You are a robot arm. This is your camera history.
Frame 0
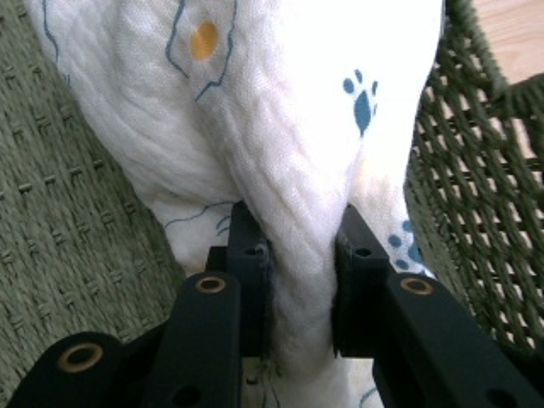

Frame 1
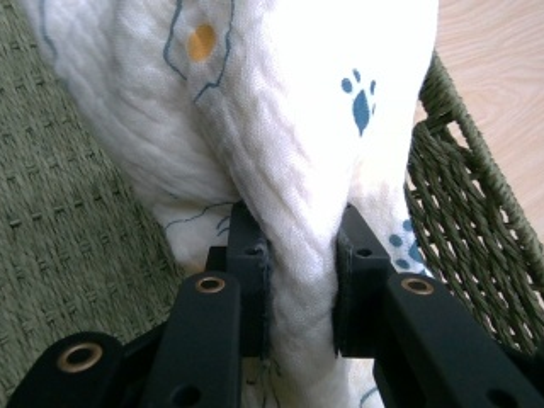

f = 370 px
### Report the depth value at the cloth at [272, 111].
0.076 m

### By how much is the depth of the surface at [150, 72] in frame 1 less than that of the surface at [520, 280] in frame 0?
0.100 m

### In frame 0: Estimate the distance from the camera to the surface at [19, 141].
0.155 m

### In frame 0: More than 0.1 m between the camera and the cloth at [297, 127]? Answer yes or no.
no

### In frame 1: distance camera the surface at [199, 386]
0.048 m

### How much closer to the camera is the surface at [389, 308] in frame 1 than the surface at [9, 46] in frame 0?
0.086 m

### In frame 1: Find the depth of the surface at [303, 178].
0.079 m

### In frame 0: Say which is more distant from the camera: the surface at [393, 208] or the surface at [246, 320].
the surface at [393, 208]

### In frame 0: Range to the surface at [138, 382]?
0.061 m

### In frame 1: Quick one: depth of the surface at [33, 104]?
0.201 m

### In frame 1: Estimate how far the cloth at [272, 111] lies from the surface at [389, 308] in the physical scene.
0.045 m

